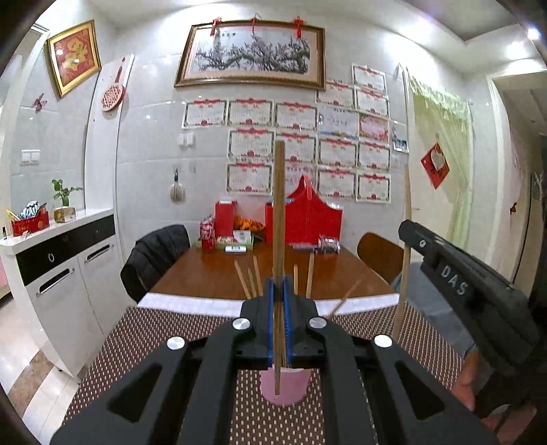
<question>what's the real distance pixel x=370, y=78 to pixel x=329, y=153
I need it in centimeters. Tell me briefly.</question>
<answer>Measured in 3D, the distance from pixel x=370, y=78 to pixel x=329, y=153 is 69.2 centimeters.</answer>
<question>what's the real distance pixel x=262, y=243 to pixel x=306, y=350
I need it in centimeters. Tell me briefly.</question>
<answer>Measured in 3D, the distance from pixel x=262, y=243 to pixel x=306, y=350 is 103.6 centimeters.</answer>
<question>what's the real distance pixel x=287, y=129 to pixel x=167, y=299
I need it in centimeters. Tell me briefly.</question>
<answer>Measured in 3D, the distance from pixel x=287, y=129 to pixel x=167, y=299 is 108.0 centimeters.</answer>
<question>Quick one: depth of pixel x=167, y=299, in centimeters? Tell me briefly.</question>
<answer>Pixel x=167, y=299 sits 52.5 centimeters from the camera.</answer>
